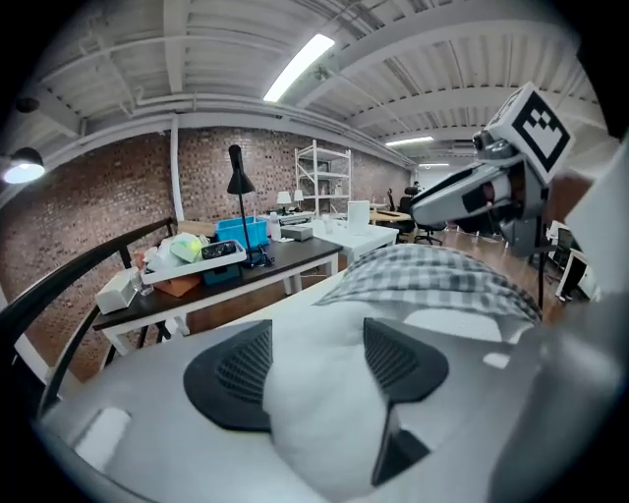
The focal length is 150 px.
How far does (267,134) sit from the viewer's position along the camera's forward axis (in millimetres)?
2293

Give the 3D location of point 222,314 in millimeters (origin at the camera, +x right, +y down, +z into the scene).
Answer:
(-994, 697, 1303)

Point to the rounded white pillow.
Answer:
(320, 433)

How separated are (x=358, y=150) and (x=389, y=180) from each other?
1.965 meters

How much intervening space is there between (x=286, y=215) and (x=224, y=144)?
5.388ft

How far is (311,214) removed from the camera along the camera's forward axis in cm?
244.9

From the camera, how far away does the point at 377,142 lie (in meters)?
3.360

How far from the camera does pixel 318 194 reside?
10.233 ft

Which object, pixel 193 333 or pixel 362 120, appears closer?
pixel 193 333

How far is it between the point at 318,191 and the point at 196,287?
3111mm

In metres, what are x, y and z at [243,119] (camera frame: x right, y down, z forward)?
(-1.310, -2.227, 1.934)

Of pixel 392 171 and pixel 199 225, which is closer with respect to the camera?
pixel 199 225

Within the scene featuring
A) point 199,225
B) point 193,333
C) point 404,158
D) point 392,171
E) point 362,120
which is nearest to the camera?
point 199,225

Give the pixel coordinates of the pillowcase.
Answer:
(432, 280)

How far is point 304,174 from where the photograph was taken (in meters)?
2.767

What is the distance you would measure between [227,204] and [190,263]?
87.52 inches

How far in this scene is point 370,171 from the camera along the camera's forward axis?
4.169 meters

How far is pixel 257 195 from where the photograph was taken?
2.489 meters

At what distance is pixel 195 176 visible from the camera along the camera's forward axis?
179.6 cm
